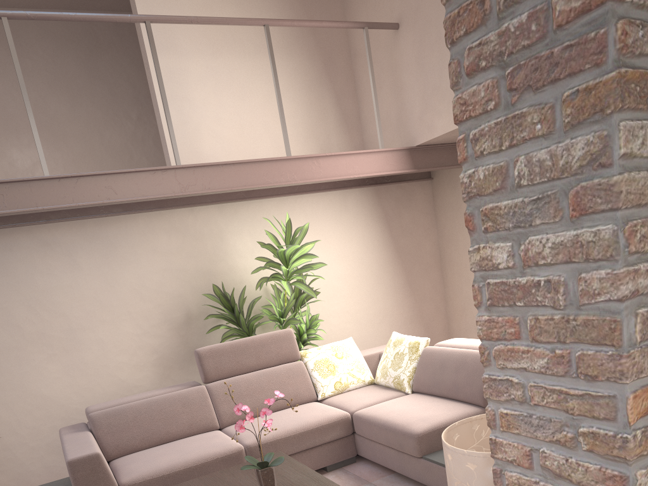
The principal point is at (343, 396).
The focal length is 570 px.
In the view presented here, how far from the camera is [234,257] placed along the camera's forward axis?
5.10 m

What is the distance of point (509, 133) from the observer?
3.71 feet

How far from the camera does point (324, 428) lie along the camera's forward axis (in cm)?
389

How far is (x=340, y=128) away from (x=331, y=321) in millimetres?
1838

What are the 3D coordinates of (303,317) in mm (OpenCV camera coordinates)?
(-383, -749, 5491)

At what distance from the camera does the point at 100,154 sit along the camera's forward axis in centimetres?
611

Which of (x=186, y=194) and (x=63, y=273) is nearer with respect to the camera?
(x=186, y=194)

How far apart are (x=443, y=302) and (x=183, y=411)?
11.0 ft

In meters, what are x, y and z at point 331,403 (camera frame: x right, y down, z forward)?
(-0.09, 0.05, 4.30)

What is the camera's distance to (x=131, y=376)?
4.83 m

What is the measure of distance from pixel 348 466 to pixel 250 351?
1150 millimetres

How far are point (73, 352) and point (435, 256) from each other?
12.1 ft

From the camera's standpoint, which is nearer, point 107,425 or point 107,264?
point 107,425

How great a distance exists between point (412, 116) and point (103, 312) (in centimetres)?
308

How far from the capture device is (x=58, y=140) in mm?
5908

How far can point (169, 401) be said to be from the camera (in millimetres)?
4001

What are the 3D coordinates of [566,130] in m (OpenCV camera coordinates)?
(0.40, -0.47, 1.02)

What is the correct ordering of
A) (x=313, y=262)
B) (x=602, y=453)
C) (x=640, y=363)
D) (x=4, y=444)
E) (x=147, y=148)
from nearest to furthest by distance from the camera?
1. (x=640, y=363)
2. (x=602, y=453)
3. (x=4, y=444)
4. (x=313, y=262)
5. (x=147, y=148)

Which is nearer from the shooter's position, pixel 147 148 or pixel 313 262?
pixel 313 262

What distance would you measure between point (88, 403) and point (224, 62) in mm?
3120

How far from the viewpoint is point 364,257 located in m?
5.71

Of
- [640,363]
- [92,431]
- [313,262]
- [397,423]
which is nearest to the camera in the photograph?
[640,363]

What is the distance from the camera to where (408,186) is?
584cm
